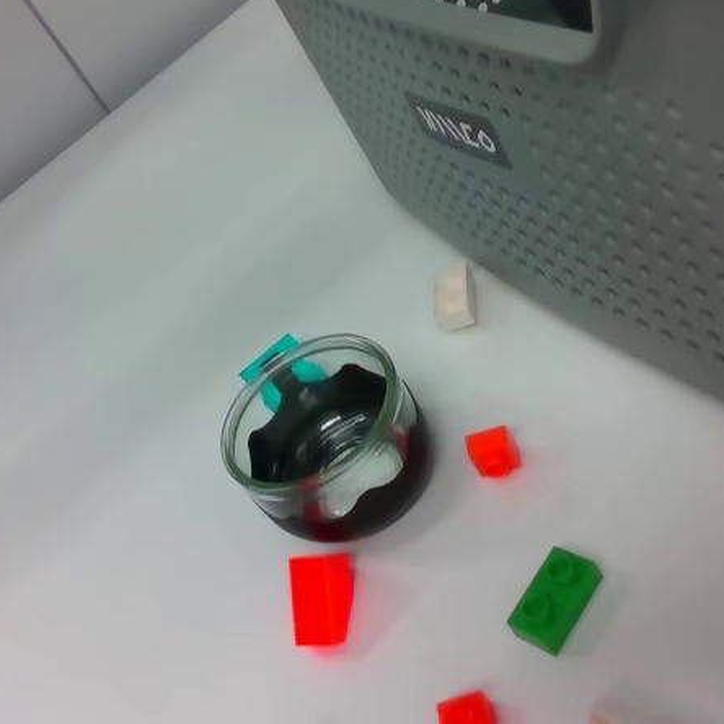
1. Please tell me the depth of the small red block at [322, 578] as seen from the camera. [m] A rough figure will do.
That's 0.36 m.
2. Does the small red block at [322, 578] have a width larger than 0.04 m? Reply YES or NO.
NO
3. From where this photo was taken, how far away is the green block at [565, 584], in m? A rough figure will do.
Estimated at 0.32 m.
4. How long is the green block at [565, 584], in m? A rough figure will do.
0.03 m or so.
